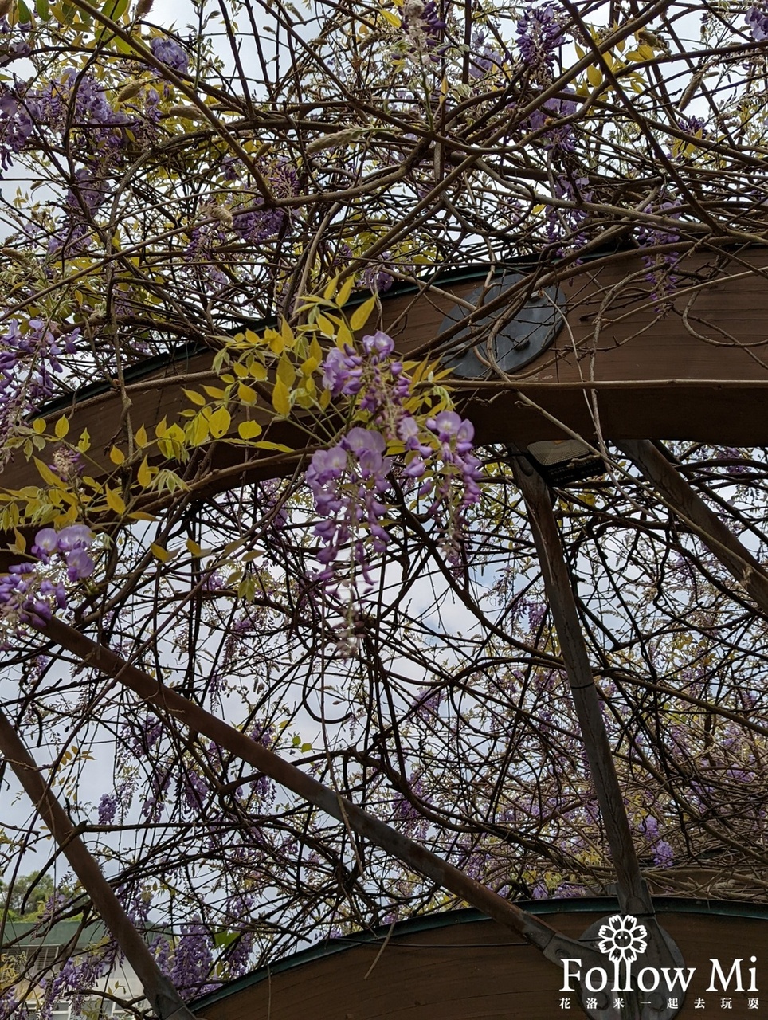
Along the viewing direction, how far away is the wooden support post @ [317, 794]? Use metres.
3.823 metres.
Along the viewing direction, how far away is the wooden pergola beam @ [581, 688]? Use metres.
3.988 metres.
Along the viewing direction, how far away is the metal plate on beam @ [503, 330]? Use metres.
3.554 metres.
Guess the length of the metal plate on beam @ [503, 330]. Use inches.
13.2 inches.
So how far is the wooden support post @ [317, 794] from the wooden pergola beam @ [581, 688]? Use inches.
31.7 inches.
